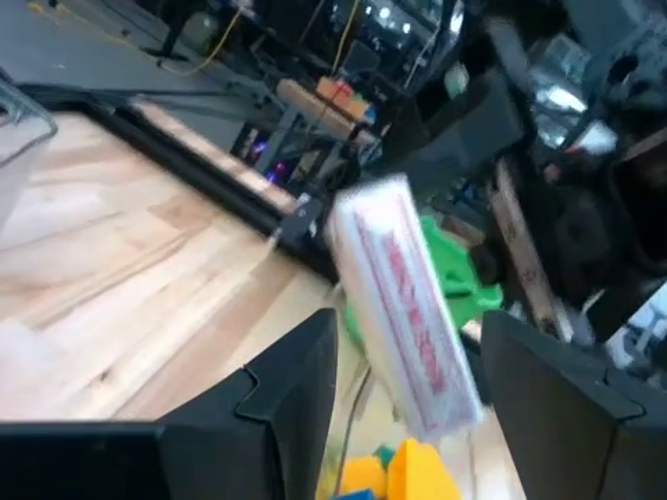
Operator: In this image, which is closer: the spot at pixel (x=57, y=75) or the pack at (x=402, y=318)? Reply in plain English.
Robot: Of the spot at pixel (x=57, y=75) and the pack at (x=402, y=318), nearest the camera position is the pack at (x=402, y=318).
Operator: In this image, which is closer: the spot at pixel (x=391, y=460) or the spot at pixel (x=150, y=125)? Reply in plain English.
Robot: Of the spot at pixel (x=391, y=460) and the spot at pixel (x=150, y=125), nearest the camera position is the spot at pixel (x=391, y=460).
Operator: In this image, which is closer: the spot at pixel (x=253, y=121) or the spot at pixel (x=146, y=259)? Reply in plain English.
Robot: Of the spot at pixel (x=253, y=121) and the spot at pixel (x=146, y=259), nearest the camera position is the spot at pixel (x=146, y=259).
